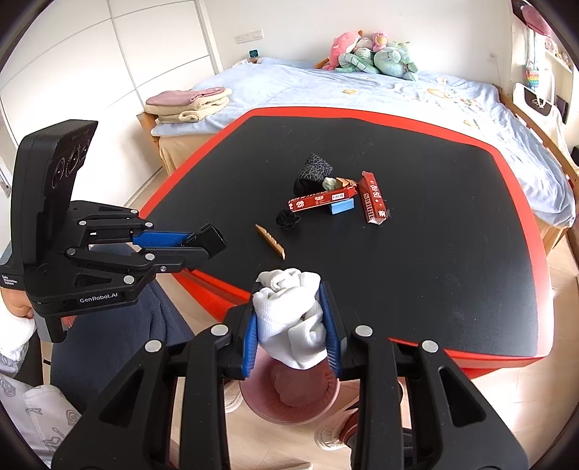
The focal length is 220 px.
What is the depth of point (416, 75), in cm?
89.2
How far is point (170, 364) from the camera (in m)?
0.062
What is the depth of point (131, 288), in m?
0.104
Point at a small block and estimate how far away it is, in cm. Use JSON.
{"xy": [342, 208], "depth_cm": 28.3}
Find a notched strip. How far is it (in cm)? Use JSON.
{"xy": [270, 241], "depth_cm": 26.2}
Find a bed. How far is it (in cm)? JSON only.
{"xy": [326, 87], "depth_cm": 86.7}
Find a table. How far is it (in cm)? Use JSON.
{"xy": [452, 253], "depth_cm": 21.8}
